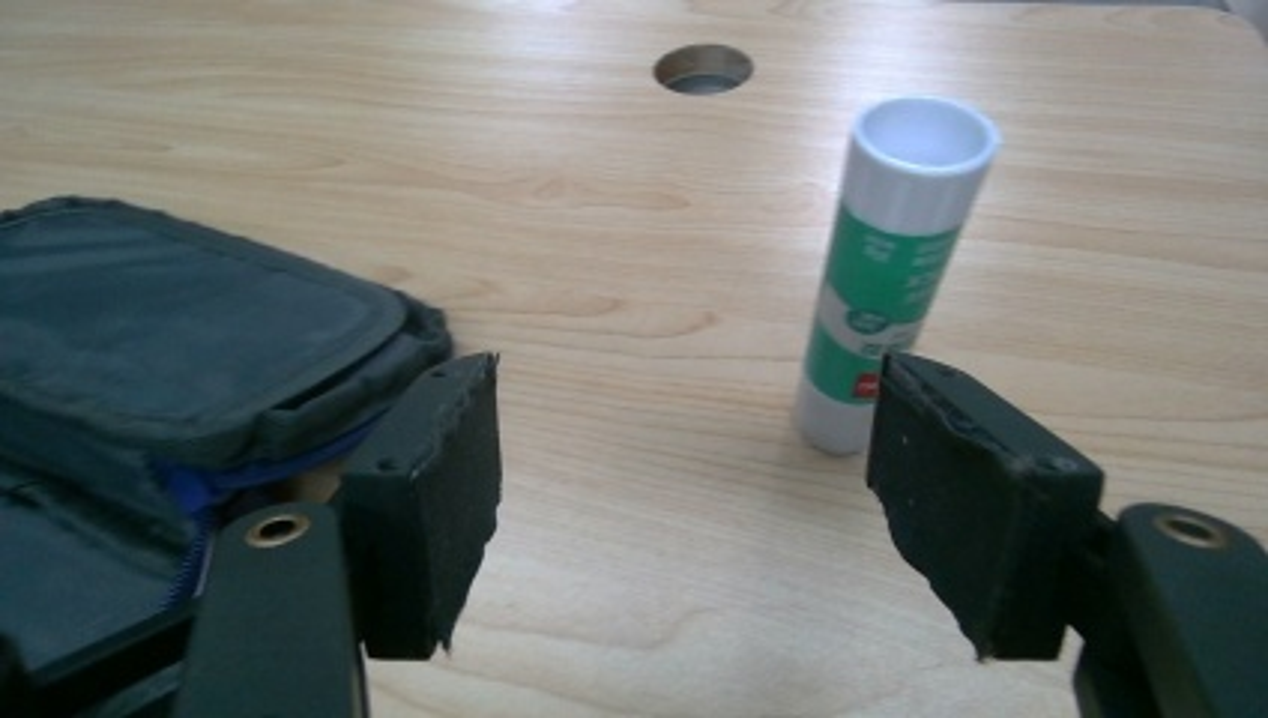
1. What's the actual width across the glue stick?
2.4 cm.
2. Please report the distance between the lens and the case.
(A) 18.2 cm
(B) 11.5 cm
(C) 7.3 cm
(A)
